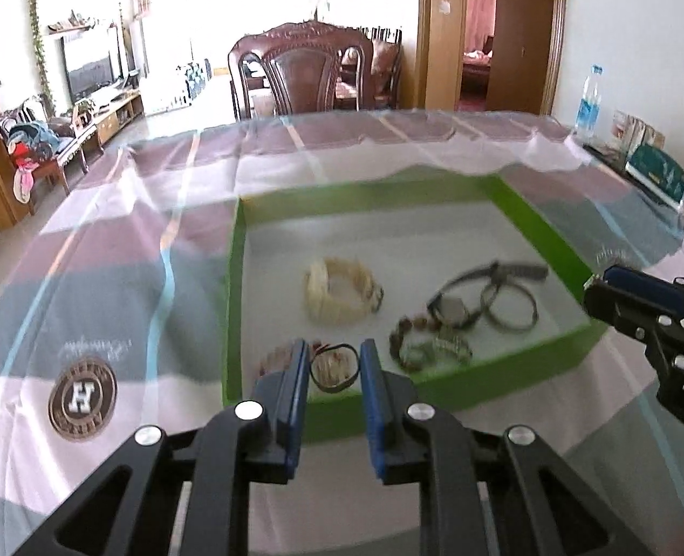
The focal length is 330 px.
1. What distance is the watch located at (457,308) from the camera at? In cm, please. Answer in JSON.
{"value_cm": 27.9}
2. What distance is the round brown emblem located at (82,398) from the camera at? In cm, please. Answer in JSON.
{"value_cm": 20.6}
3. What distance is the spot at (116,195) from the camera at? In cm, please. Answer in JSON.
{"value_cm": 45.4}
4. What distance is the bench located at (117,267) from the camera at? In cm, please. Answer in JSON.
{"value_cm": 32.5}
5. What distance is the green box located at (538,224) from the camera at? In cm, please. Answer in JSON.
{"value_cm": 27.5}
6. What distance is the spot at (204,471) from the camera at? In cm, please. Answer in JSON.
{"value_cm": 5.5}
